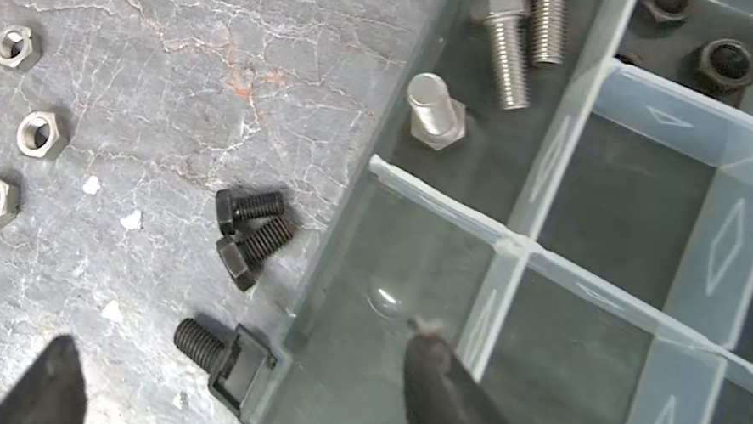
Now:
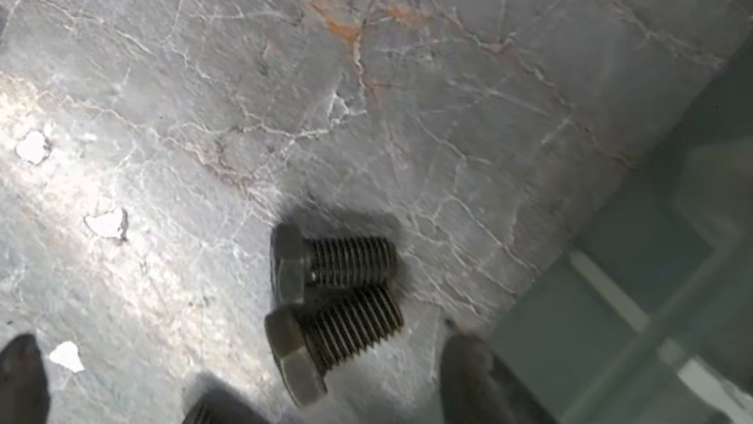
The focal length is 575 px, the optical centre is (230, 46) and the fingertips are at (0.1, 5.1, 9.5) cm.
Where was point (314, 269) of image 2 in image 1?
[239, 210]
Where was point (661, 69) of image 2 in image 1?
[398, 76]
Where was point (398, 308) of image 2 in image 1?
[289, 231]
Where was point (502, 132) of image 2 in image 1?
[330, 125]
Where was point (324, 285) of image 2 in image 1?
[246, 218]
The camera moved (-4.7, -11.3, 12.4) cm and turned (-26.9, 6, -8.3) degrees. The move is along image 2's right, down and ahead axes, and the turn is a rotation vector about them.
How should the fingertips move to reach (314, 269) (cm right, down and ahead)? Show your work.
Match in image 1: (239, 210)
Lens distortion: small
Corrected for the turn = (239, 210) rotated by (26.9, -6, 8.3) degrees = (174, -70)
Disparity in y = -70 - 269 = -339 px
Pixels from centre = -70 - 46 = -116 px
Depth = (focal length × move down - pixels from centre × move ahead) / disparity = (575 × (-11.3) - (-116) × 12.4) / (-339) = (-6497.5 - (-1438.4)) / (-339) = -5059.1 / (-339) = 14.9 cm
Right of the camera ≈ 2.2 cm
Down from the camera ≈ 5.4 cm
From the fingertips = (right, down, depth) - fingertips = (2.2, 5.4, 14.9) - (0.1, 5.1, 9.5) = (2.1, 0.3, 5.4) cm
Between the fingers? no
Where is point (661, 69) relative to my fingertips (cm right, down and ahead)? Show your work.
Match in image 1: (398, 76)
Lens distortion: small
Corrected for the turn = (398, 76) rotated by (26.9, -6, 8.3) degrees = (358, -183)
Disparity in x = 358 - 661 = -303 px
Pixels from centre = 358 - 230 = 128 px
Depth = (focal length × move right - pixels from centre × move ahead) / disparity = (575 × (-4.7) - 128 × 12.4) / (-303) = (-2702.5 - 1587.2) / (-303) = -4289.7 / (-303) = 14.2 cm
Right of the camera = (x - centre x) × depth / focal length = (661 - 230) × 14.2 / 575 = 10.6 cm
Down from the camera = (y - centre y) × depth / focal length = (69 - 46) × 14.2 / 575 = 0.6 cm
From the fingertips = (right, down, depth) - fingertips = (10.6, 0.6, 14.2) - (0.1, 5.1, 9.5) = (10.5, -4.5, 4.7) cm
Between the fingers? no
